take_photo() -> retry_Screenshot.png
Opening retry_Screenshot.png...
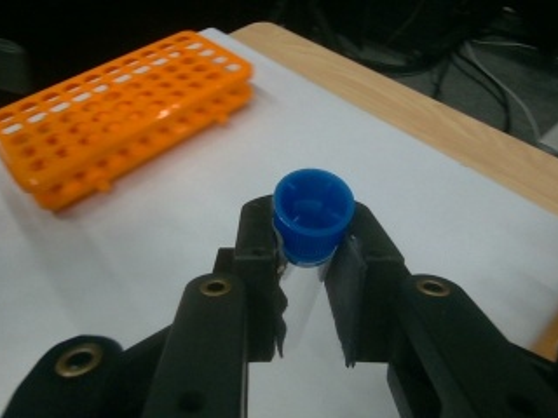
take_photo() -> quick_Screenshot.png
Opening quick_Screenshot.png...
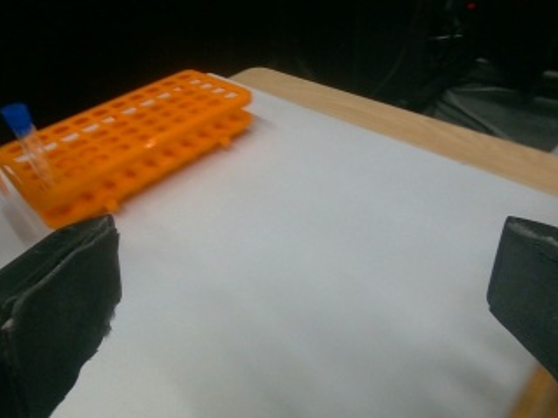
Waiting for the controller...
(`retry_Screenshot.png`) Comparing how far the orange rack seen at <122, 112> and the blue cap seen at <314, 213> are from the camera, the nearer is the blue cap.
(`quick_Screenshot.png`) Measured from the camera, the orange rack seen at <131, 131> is 0.379 m away.
